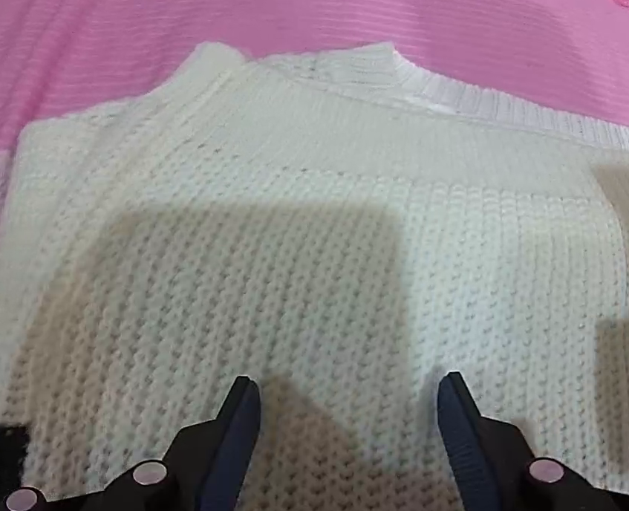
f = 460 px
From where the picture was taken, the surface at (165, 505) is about 7 cm away.
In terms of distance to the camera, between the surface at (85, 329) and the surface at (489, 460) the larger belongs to the surface at (85, 329).
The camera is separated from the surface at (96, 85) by 20 cm.
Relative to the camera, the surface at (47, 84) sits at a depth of 20 cm.
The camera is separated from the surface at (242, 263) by 14 cm.
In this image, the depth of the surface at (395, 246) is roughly 14 cm.
